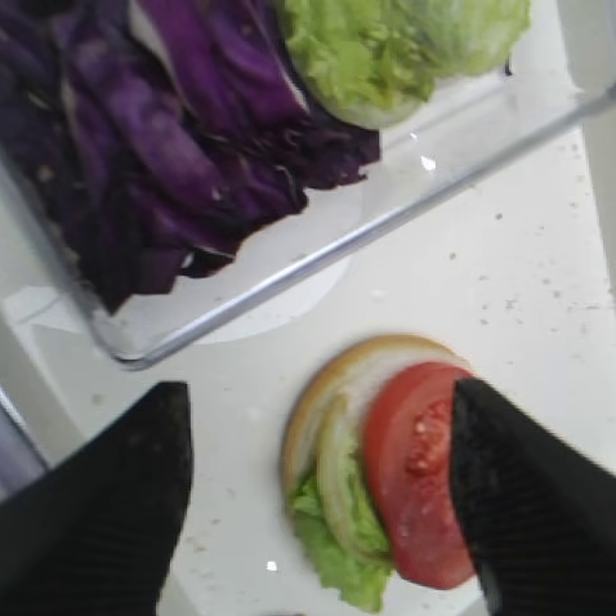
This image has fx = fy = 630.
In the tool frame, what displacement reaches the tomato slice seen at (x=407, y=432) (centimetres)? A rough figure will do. Move the gripper 3 centimetres right, 6 centimetres down and 9 centimetres forward.
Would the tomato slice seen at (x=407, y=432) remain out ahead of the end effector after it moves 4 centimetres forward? Yes.
